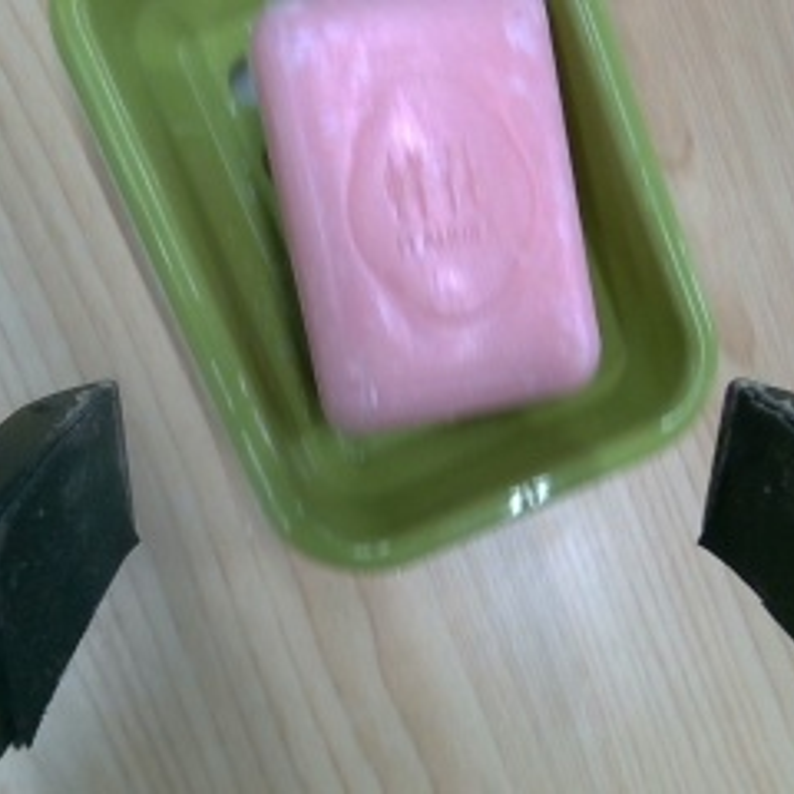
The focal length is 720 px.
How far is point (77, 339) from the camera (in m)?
0.156
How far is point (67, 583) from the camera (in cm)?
8.1
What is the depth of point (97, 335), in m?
0.156
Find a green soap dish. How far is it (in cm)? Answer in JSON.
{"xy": [378, 497], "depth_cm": 13.5}
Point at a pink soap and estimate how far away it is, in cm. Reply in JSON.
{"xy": [408, 84], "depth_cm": 11.3}
